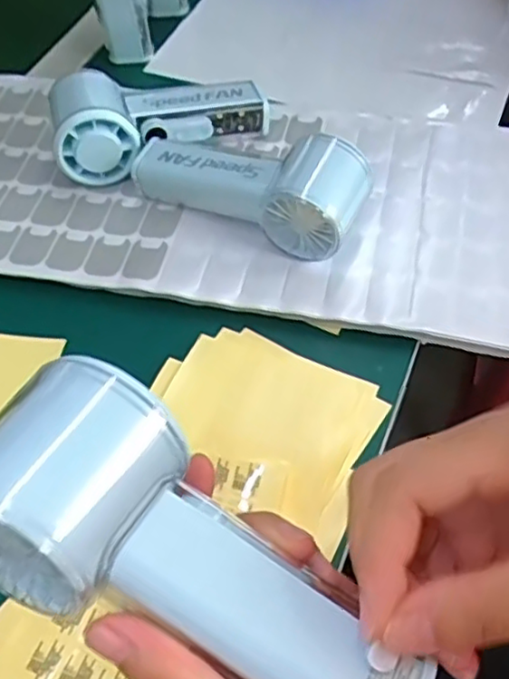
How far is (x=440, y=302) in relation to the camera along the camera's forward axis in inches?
15.86

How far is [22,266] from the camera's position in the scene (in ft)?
1.456

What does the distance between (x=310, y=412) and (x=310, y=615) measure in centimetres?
19.4

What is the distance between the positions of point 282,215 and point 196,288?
7.1 cm

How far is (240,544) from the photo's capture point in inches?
7.74

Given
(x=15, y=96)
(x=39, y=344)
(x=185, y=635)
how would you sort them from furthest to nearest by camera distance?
(x=15, y=96)
(x=39, y=344)
(x=185, y=635)

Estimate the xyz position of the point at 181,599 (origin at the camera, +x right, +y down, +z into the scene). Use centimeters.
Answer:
(-2.1, 7.4, 18.6)

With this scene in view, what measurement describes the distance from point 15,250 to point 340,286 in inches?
8.62

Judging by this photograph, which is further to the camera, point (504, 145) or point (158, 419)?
point (504, 145)

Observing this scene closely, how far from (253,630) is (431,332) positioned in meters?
0.248

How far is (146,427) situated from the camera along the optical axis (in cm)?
19.6

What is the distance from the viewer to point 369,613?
185 mm

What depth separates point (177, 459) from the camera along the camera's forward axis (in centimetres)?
20.2

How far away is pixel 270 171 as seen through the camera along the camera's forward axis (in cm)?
42.3

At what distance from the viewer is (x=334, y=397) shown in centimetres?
38.6

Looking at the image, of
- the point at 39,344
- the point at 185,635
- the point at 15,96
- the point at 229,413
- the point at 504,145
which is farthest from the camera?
the point at 15,96

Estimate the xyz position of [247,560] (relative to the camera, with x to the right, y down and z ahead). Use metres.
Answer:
(-0.002, 0.066, 0.195)

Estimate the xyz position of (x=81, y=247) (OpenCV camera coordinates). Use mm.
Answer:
(-116, -61, 452)

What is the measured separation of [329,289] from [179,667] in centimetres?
27.8

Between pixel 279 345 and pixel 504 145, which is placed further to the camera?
pixel 504 145

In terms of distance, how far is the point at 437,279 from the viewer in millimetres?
417

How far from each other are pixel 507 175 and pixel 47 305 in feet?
1.079

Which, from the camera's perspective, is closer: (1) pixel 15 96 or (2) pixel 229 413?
(2) pixel 229 413
